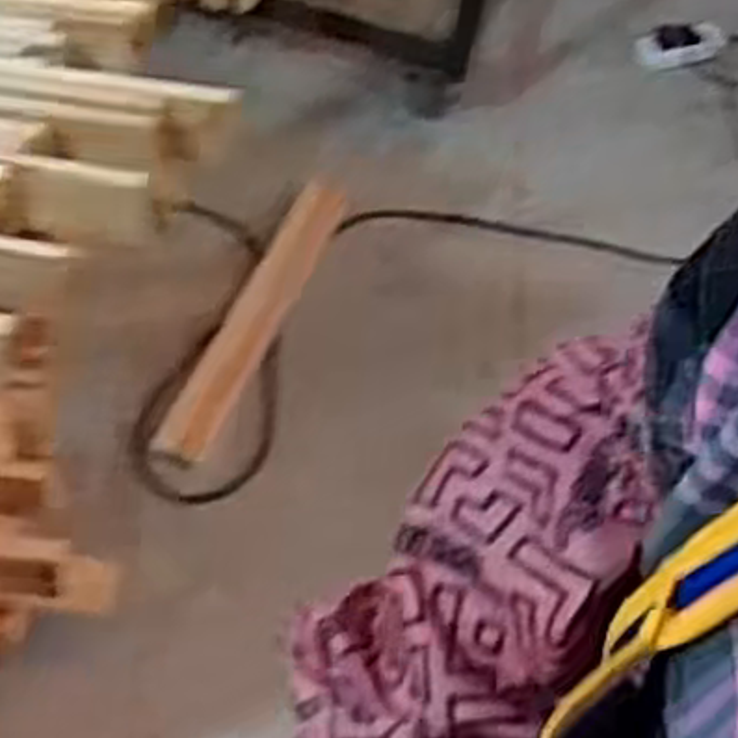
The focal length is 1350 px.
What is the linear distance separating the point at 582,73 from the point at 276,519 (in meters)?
0.869

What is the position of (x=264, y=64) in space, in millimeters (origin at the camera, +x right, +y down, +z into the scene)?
(-153, -449, 1973)

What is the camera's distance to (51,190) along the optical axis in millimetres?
879

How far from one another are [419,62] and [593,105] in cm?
26.8

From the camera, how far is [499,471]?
46.2 centimetres

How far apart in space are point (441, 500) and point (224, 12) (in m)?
1.528

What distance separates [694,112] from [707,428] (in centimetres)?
187.8

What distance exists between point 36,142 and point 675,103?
4.581 ft

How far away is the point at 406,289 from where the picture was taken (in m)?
1.803

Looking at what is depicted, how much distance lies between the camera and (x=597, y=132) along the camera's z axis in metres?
2.010

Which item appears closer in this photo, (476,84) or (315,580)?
(315,580)

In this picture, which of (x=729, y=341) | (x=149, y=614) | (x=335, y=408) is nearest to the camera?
(x=729, y=341)

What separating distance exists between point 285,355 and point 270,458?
0.470 ft

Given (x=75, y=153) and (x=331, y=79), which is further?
(x=331, y=79)

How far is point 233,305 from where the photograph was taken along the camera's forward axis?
1734 millimetres

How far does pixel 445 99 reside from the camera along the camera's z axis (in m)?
1.963

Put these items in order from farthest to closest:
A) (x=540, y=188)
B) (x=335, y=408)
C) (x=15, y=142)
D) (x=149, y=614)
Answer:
(x=540, y=188), (x=335, y=408), (x=149, y=614), (x=15, y=142)

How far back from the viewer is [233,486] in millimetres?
1587

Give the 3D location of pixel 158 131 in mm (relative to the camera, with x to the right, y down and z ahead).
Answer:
(-145, -165, 923)

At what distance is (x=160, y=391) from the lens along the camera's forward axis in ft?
5.286

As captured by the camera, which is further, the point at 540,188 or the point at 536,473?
the point at 540,188

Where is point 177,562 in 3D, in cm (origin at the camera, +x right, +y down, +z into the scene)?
(-22.0, 22.2, 155.0)

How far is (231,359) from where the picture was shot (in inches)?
65.74
